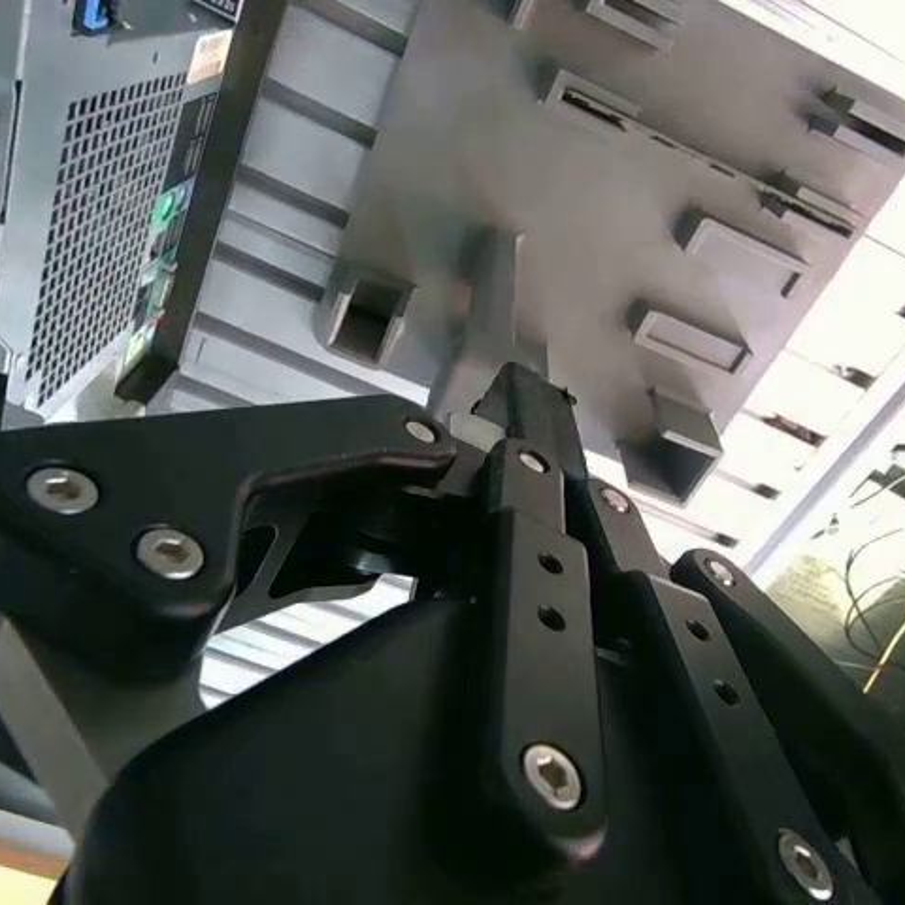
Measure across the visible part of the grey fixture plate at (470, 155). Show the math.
Real span ~ 21.5 cm
Opposite edges: (392, 86), (817, 294)
Span in the image = sqrt((817 - 392)**2 + (294 - 86)**2) = 473 px
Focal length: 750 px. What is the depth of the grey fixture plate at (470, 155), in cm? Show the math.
Distance from the camera = focal length * real span / span in the image = 750 * 21.5 / 473 = 34.1 cm
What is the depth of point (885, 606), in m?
1.528
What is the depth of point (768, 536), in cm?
43.9
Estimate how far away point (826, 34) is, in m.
0.301
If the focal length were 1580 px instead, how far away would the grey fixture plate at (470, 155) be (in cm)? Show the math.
Distance from the camera = focal length * real span / span in the image = 1580 * 21.5 / 473 = 71.8 cm
